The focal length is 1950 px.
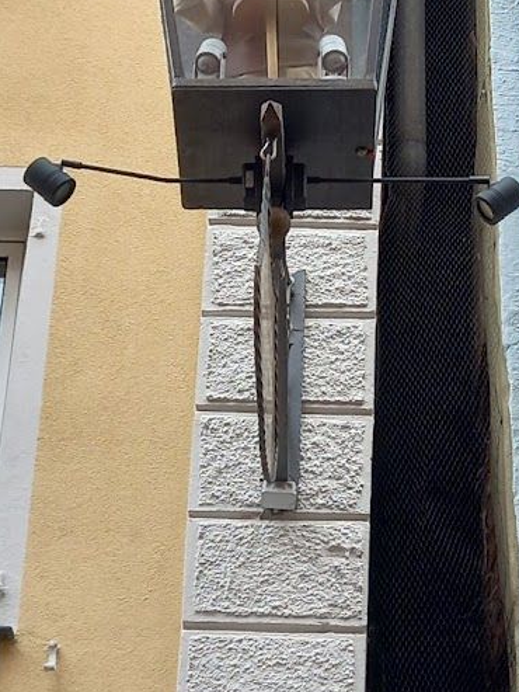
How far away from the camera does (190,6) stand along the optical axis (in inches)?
163

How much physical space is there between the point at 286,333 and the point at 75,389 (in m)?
1.03

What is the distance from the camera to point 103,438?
5429mm

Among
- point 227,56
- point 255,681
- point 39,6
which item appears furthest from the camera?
point 39,6

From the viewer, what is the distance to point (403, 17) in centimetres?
681

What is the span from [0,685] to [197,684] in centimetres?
50

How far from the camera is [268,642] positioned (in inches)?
201

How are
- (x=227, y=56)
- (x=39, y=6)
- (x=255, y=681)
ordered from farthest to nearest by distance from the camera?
1. (x=39, y=6)
2. (x=255, y=681)
3. (x=227, y=56)

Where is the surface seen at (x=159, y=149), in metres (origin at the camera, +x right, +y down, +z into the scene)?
(-0.30, -0.59, 5.86)

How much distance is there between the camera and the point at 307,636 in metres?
5.11

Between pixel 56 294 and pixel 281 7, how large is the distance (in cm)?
177

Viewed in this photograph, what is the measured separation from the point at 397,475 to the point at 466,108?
55.8 inches

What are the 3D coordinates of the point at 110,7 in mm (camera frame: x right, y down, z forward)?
(-471, -1062, 6106)

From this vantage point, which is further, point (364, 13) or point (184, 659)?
point (184, 659)

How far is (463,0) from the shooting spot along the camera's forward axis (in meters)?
6.98

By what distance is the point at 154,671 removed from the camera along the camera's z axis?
5.10m

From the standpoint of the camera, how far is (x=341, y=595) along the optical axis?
16.9 ft

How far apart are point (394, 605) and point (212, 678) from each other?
0.92 metres

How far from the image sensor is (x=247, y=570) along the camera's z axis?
205 inches

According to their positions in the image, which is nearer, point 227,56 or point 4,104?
point 227,56

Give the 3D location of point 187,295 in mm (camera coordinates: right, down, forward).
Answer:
(-208, -146, 5642)

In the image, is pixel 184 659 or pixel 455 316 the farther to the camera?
pixel 455 316

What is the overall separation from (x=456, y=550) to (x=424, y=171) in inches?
53.9
